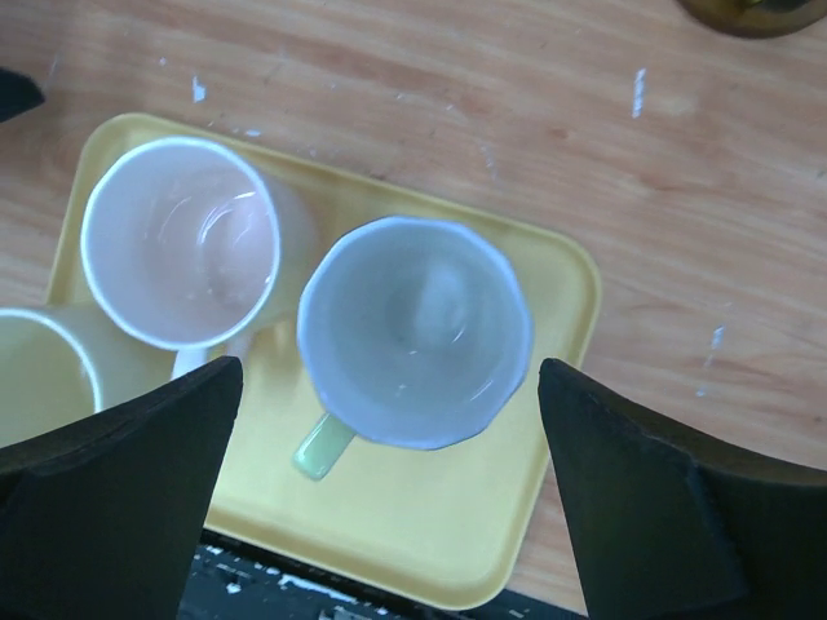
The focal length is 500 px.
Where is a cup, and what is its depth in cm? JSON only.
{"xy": [199, 244], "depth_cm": 28.6}
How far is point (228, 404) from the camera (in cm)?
13.9
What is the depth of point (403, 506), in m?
0.29
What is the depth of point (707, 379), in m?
0.28
